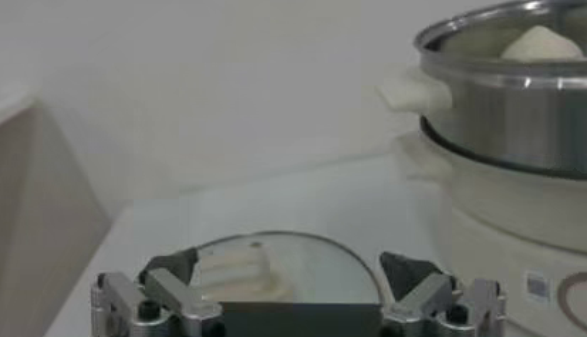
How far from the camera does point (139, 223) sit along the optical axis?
0.667 metres

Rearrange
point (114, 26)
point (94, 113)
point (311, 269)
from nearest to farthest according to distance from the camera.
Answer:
point (311, 269) → point (114, 26) → point (94, 113)

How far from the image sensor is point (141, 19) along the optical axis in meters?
0.636

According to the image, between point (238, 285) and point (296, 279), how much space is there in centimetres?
7.6

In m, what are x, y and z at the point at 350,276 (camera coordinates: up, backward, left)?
(-0.108, -0.480, -0.057)

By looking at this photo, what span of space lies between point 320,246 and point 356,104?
0.252m

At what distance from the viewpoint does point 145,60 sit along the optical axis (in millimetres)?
658

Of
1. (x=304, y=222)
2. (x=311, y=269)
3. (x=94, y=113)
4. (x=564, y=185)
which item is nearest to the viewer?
(x=564, y=185)

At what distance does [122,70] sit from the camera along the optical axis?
0.663 m

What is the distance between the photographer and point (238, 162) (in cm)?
72.4

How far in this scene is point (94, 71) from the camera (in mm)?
663

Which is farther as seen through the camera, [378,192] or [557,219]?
[378,192]

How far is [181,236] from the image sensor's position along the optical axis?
0.612m

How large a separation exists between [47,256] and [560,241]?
759mm

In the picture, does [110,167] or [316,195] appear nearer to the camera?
[316,195]

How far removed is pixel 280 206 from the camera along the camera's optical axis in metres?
0.631

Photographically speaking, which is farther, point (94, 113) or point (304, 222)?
point (94, 113)

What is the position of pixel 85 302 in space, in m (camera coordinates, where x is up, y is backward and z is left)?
(-0.149, -0.520, 0.233)

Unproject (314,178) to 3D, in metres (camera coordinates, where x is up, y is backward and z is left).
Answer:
(-0.014, -0.689, -0.030)

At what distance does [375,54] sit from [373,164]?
0.157 meters

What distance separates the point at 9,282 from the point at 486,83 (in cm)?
82.7

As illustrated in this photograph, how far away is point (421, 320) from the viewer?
155mm

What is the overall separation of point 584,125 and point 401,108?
0.121 metres
